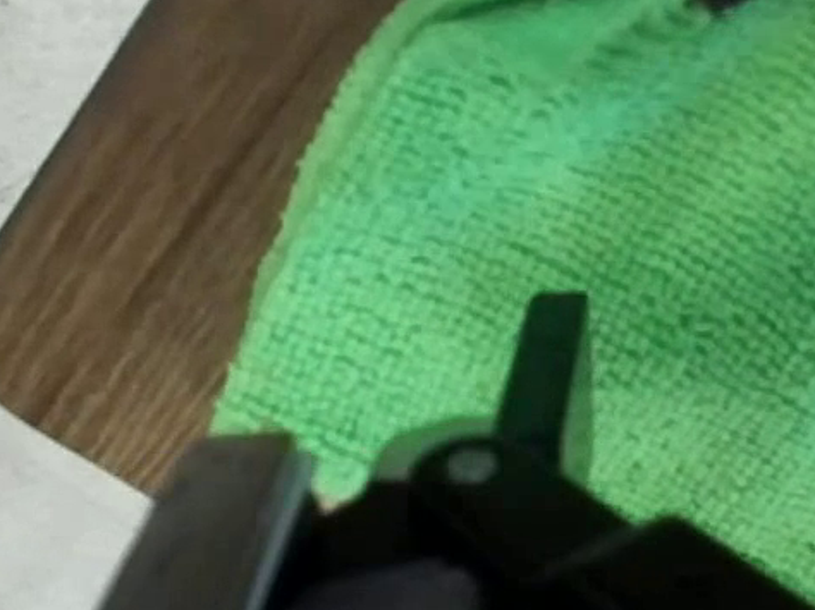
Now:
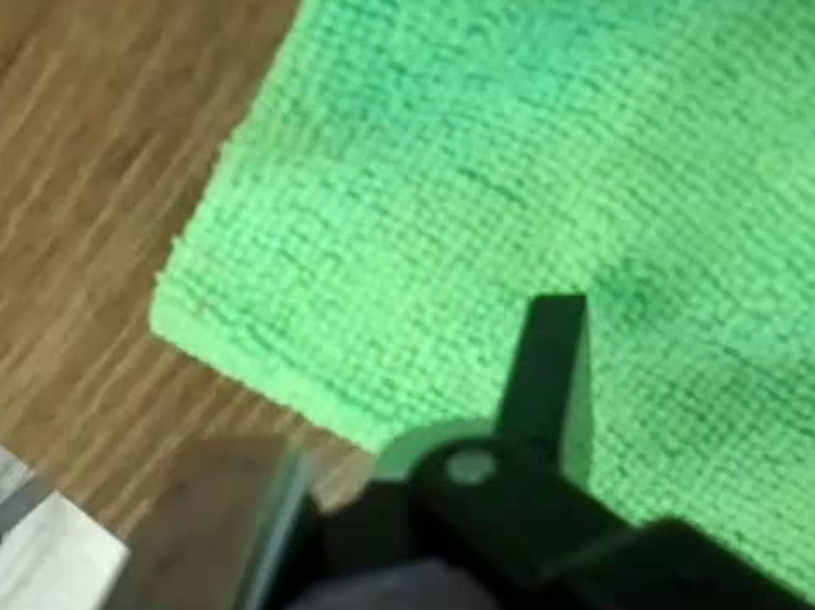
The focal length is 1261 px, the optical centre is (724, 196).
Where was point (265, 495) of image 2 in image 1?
on the gripper
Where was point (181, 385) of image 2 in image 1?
hidden
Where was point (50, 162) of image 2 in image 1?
hidden
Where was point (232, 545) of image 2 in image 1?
on the gripper
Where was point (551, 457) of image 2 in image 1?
on the gripper
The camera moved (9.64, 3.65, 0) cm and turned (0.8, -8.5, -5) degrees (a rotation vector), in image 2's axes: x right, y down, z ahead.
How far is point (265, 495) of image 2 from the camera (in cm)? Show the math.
In image 1: it moves with the camera, so can't triangulate
Depth ~ 10.6 cm
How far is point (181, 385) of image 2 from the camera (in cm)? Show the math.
In image 1: hidden, so can't triangulate
Depth ~ 20.6 cm
